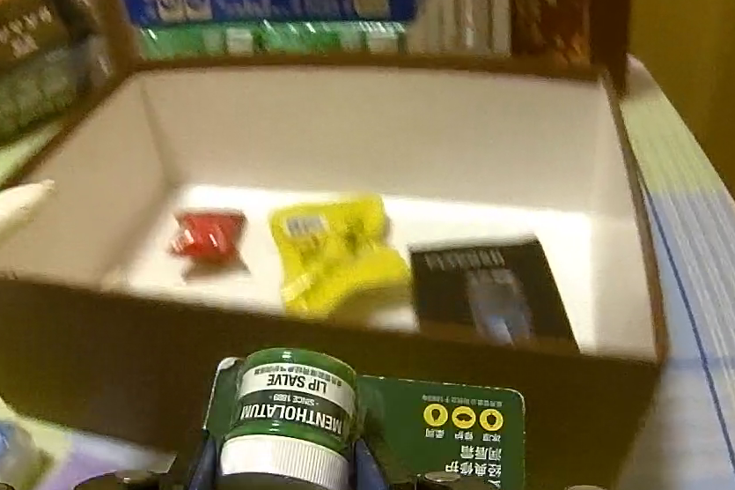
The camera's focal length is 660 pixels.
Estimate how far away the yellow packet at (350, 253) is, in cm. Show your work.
Actual size ≈ 7.0 cm
Endpoints: (283, 265), (390, 247)
Size in the image = √((390 − 283)² + (265 − 247)²) = 109 px
Depth = focal length × actual size ÷ size in the image = 660 × 7.0 ÷ 109 = 42.4 cm
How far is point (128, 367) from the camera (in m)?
0.291
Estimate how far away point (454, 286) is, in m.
0.340
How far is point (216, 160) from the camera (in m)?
0.501
